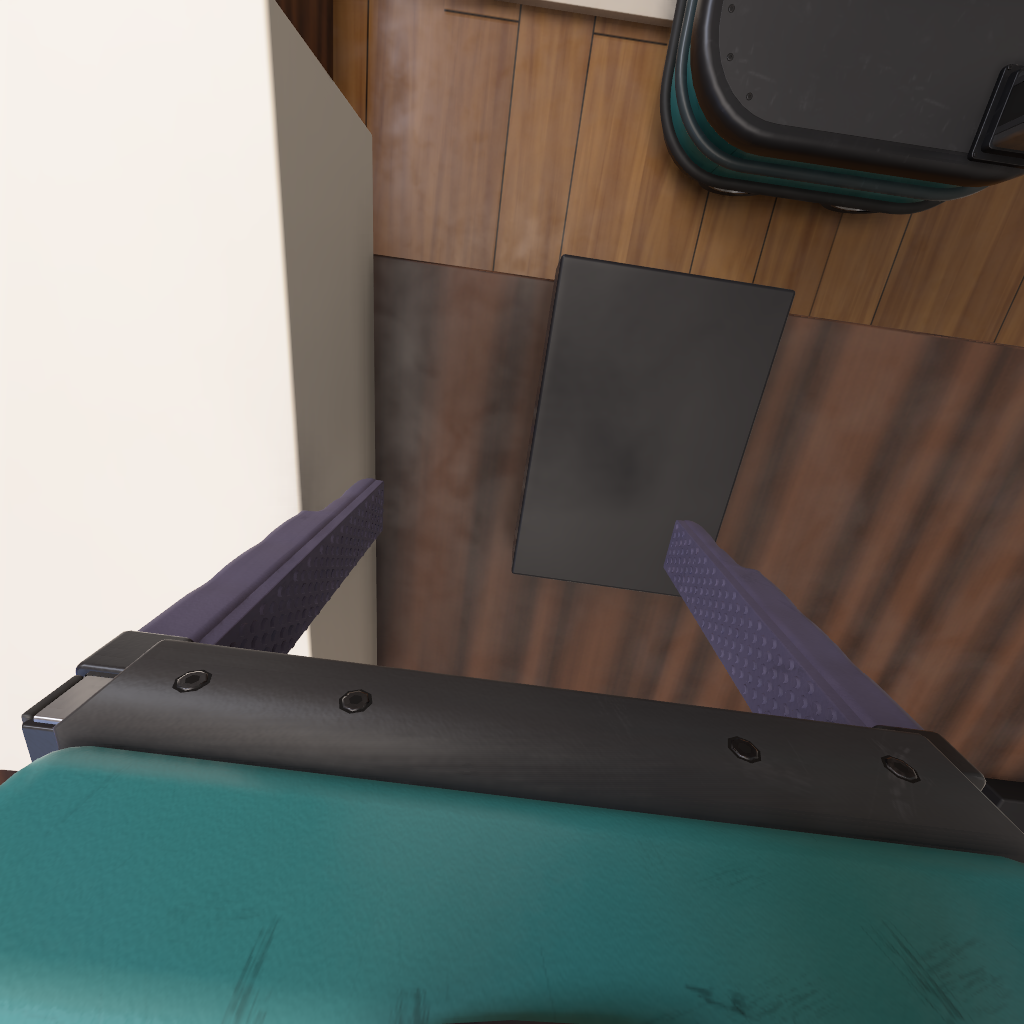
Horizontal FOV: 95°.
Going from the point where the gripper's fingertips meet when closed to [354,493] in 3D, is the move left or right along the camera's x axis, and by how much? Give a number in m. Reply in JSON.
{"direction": "left", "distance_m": 0.068}

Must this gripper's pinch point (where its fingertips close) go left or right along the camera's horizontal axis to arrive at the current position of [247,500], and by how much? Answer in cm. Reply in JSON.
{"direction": "left", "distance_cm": 12.2}

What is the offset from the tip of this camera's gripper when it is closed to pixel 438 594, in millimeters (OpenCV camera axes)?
(-61, 55, 134)

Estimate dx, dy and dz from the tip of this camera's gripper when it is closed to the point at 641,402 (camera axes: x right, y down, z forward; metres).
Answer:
(0.064, -0.065, 0.044)

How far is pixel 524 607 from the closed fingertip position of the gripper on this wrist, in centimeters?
15.0

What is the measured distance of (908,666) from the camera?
0.354 meters

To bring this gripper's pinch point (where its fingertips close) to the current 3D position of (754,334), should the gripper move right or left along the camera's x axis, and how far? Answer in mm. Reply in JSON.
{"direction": "right", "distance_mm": 119}

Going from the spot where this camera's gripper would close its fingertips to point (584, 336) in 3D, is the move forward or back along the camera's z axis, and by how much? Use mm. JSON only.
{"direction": "forward", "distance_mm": 34}

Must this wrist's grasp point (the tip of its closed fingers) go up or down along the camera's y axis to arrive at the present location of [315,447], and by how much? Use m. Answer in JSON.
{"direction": "up", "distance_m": 0.035}

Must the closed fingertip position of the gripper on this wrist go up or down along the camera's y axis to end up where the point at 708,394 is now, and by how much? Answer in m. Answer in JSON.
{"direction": "up", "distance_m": 0.069}

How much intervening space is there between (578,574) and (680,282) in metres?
0.170

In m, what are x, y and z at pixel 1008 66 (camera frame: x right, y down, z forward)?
(0.631, -0.566, 0.589)

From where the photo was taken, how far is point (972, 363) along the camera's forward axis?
0.279 metres

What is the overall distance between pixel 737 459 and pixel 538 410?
116 millimetres

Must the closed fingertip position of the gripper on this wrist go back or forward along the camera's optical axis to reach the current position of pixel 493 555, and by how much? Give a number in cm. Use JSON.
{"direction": "forward", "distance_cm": 12.2}

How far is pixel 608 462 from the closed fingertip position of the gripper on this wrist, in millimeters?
81

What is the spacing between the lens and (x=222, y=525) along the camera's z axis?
0.678ft

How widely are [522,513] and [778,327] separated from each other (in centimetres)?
16.6

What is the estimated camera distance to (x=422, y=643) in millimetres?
357

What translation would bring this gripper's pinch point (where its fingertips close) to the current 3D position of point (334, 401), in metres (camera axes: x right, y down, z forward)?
(-0.095, -0.060, 0.021)
